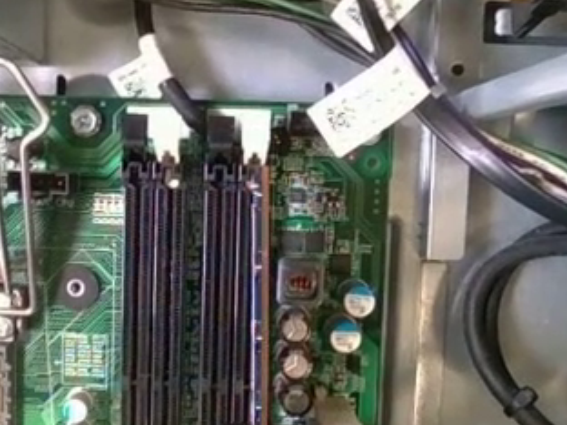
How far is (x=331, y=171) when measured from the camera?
189 mm

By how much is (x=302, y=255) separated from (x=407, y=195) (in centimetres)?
3.4

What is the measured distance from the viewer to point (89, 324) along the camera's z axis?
0.186 m

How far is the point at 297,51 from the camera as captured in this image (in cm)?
19.5

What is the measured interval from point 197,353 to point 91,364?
2.9cm

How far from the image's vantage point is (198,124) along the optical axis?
17.4 cm

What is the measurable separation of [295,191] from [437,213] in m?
0.039

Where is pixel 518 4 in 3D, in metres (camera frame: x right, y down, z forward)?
(0.054, -0.048, 0.171)

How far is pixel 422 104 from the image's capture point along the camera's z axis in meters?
0.163

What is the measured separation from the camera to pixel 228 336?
182mm

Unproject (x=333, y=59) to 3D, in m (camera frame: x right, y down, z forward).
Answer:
(0.013, -0.041, 0.196)

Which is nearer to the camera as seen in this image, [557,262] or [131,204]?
[131,204]

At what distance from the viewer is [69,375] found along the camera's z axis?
186 mm

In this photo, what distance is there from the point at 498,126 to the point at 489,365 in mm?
63

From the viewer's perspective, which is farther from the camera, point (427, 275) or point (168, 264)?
point (427, 275)

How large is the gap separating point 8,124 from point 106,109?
26 mm

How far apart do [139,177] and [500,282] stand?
10.3cm

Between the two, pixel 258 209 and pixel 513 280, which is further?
pixel 513 280

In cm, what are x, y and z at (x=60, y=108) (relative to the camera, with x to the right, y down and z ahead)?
(-5.8, -2.7, 18.2)

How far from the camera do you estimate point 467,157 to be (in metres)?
0.161

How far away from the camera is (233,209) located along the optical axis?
18.0cm
